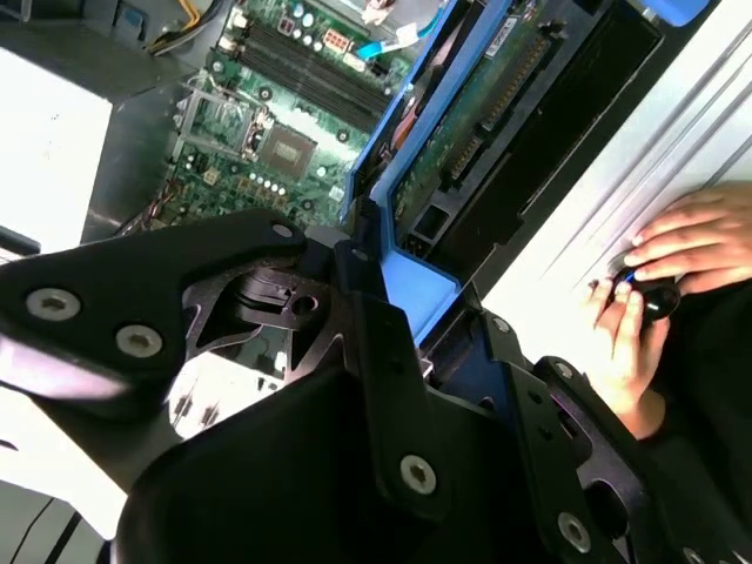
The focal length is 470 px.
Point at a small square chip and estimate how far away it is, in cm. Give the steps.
Location: (286, 152)
Opposite edges: (266, 141), (308, 162)
Apparent size = sqrt((308 - 266)^2 + (162 - 141)^2) = 47 px
Actual size ≈ 4.1 cm
Distance = focal length * actual size / apparent size = 470 * 4.1 / 47 = 41.0 cm
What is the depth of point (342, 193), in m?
0.441
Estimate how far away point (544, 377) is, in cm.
11.9
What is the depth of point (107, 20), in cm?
37.5
